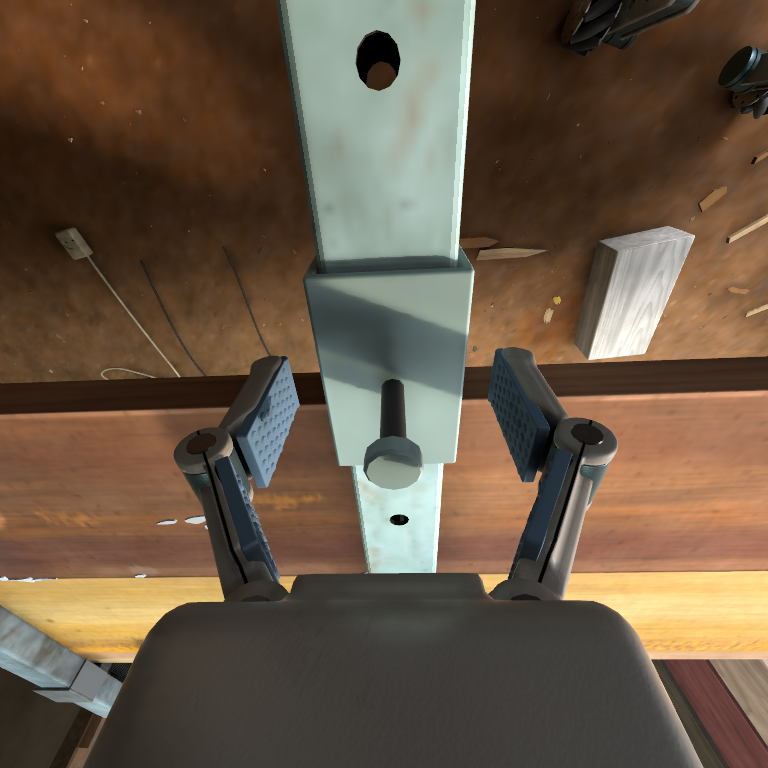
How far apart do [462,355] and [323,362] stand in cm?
5.1

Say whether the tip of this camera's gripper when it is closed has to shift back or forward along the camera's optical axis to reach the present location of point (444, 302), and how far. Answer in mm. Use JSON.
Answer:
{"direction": "back", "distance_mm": 20}

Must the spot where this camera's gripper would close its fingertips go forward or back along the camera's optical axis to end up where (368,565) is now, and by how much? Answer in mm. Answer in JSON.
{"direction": "forward", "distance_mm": 91}

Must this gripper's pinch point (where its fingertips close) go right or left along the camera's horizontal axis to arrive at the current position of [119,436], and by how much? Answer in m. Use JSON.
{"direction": "left", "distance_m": 0.175}

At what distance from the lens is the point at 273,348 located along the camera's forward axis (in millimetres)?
1117

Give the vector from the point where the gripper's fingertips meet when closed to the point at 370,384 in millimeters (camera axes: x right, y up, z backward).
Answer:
(-8, 1, 0)

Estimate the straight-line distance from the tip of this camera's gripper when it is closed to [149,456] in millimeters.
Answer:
198

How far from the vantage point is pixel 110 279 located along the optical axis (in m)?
0.992

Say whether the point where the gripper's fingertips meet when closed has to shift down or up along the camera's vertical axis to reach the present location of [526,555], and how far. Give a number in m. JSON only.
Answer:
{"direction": "down", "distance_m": 0.035}

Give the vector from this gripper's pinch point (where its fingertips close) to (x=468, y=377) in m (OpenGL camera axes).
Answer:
(0.051, 0.005, -0.088)

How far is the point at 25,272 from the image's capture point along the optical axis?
0.984m

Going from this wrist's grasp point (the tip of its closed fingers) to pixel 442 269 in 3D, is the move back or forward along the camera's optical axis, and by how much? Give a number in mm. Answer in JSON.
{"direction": "back", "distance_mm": 25}

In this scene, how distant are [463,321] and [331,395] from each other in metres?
0.058

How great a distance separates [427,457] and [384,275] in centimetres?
8.5

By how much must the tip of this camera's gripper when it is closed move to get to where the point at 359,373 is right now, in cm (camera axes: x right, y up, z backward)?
(-1.2, 0.5, 0.3)

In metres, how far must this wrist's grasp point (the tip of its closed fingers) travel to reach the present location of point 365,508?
0.086

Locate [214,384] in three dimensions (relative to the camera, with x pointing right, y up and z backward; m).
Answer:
(-0.112, 0.000, -0.233)

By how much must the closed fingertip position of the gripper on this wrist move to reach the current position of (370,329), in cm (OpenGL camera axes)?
(-0.8, 2.0, 1.4)

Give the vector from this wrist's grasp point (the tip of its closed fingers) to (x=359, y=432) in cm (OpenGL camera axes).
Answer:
(-1.3, -2.0, -1.5)

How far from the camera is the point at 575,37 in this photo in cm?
63.0
